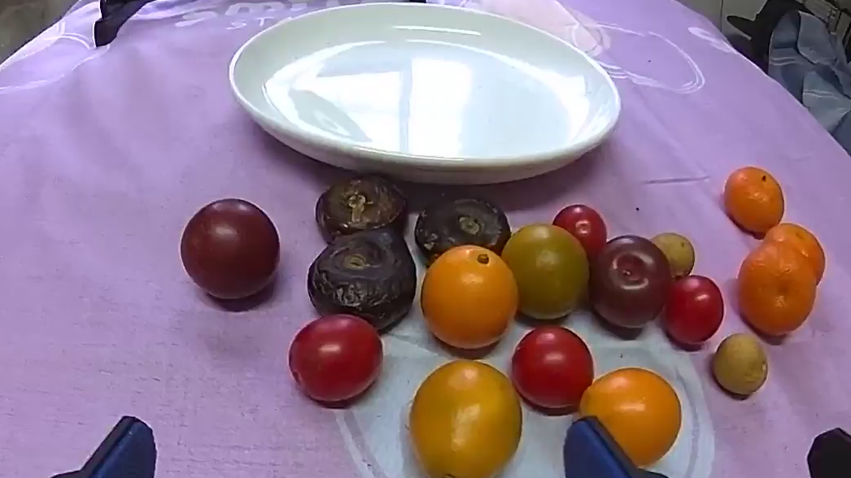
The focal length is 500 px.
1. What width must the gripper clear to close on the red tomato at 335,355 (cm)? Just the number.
3.2
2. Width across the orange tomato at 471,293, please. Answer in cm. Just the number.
3.5
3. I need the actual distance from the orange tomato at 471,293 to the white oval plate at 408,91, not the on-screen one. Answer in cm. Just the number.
20.2
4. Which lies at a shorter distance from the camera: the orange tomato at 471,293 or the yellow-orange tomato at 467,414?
yellow-orange tomato
